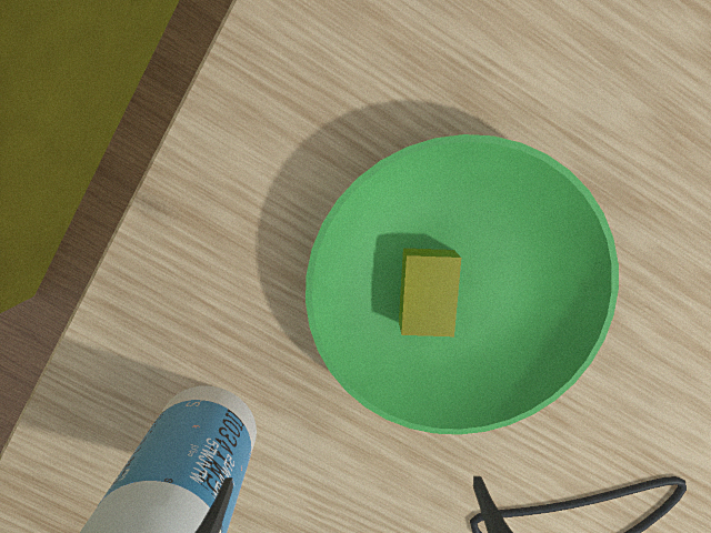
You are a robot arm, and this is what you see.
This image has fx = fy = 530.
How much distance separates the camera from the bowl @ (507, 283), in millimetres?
257 mm

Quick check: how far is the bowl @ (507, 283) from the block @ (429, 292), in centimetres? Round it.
4 cm

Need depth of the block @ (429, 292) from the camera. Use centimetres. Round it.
24 cm

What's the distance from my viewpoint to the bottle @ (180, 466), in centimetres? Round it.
21 cm

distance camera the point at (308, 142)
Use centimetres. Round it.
24 cm

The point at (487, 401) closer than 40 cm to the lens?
yes

